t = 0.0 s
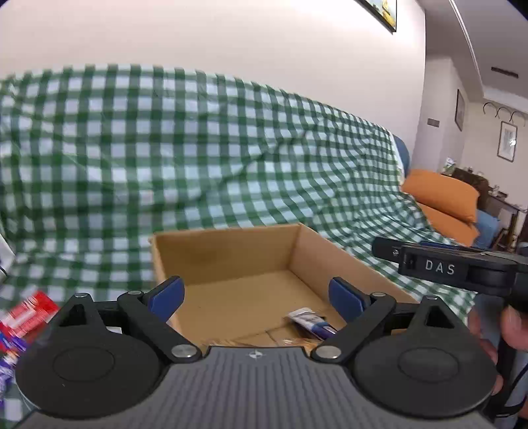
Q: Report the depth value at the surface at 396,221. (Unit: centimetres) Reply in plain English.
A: The range from the camera to the surface at 396,221 is 97.2 centimetres.
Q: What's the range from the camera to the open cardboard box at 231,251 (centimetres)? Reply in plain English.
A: Relative to the camera, the open cardboard box at 231,251 sits at a depth of 40.9 centimetres.
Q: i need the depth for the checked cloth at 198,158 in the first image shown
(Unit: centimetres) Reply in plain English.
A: Measured from the camera, the checked cloth at 198,158 in the first image shown is 59.7 centimetres away.
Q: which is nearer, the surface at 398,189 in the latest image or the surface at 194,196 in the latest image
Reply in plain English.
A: The surface at 398,189 in the latest image and the surface at 194,196 in the latest image differ in depth, and the closer of them is the surface at 194,196 in the latest image.
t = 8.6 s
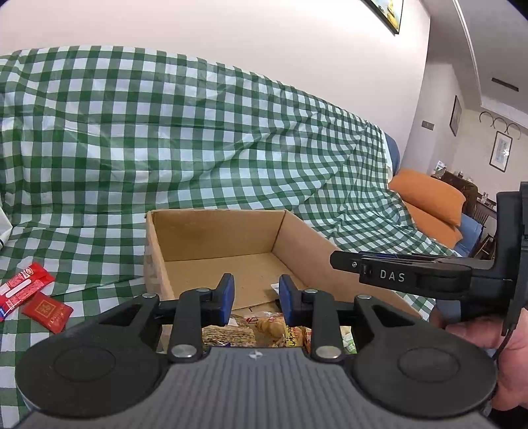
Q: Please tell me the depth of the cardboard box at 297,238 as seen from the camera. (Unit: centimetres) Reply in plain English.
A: The cardboard box at 297,238 has a depth from the camera of 47.7 centimetres.
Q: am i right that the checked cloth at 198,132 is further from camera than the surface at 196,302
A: Yes.
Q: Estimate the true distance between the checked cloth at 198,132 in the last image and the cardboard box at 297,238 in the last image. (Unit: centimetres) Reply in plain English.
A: The 3D distance between the checked cloth at 198,132 in the last image and the cardboard box at 297,238 in the last image comes to 37.9 centimetres.
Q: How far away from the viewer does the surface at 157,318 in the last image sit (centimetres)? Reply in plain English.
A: The z-distance from the camera to the surface at 157,318 in the last image is 8.3 centimetres.
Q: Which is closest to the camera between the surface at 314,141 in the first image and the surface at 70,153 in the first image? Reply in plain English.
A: Comparing the surface at 314,141 in the first image with the surface at 70,153 in the first image, the nearer to the camera is the surface at 70,153 in the first image.
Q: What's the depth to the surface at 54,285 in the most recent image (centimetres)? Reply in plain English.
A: The surface at 54,285 in the most recent image lies at roughly 29.4 centimetres from the camera.
